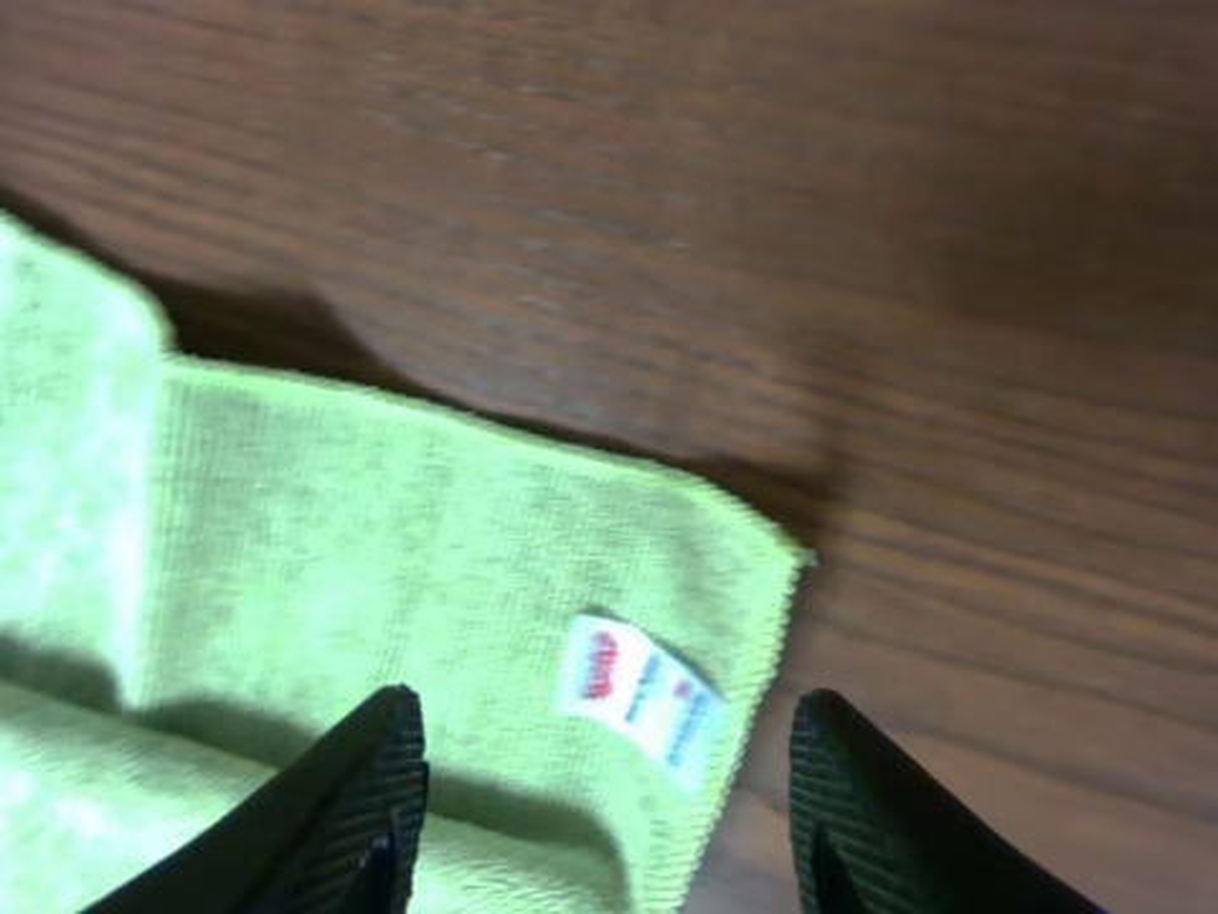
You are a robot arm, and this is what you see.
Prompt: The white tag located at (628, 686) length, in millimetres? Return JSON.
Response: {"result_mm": 36}

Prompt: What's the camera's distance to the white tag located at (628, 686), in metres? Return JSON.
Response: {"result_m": 0.174}

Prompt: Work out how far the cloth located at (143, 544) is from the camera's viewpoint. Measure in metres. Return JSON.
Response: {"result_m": 0.194}

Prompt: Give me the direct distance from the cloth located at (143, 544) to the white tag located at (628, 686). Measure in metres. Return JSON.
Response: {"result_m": 0.119}

